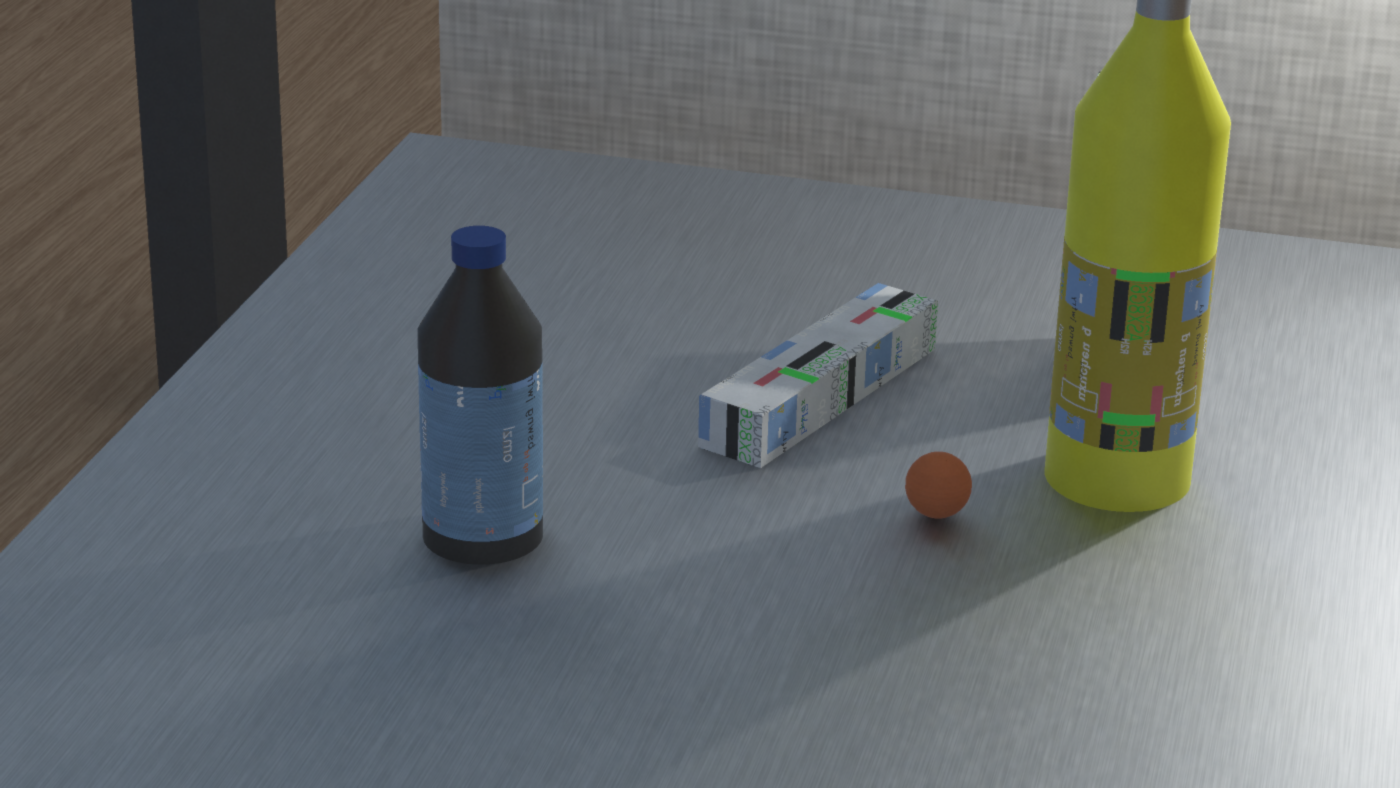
Give me the range from the camera to the bottle near <480, 410>. No need to be exact. -> about 1.6 m
what is distance between the ball near <938, 484> and point <1196, 58>
No need to be exact. -> about 0.3 m
Quick one: depth of the ball near <938, 484>? No need to be exact. -> about 1.7 m
Depth to the box near <816, 375>, please. No need to be exact. -> about 1.8 m
Can you tell how far point <429, 502> is from the camera? No need to be exact. -> about 1.6 m
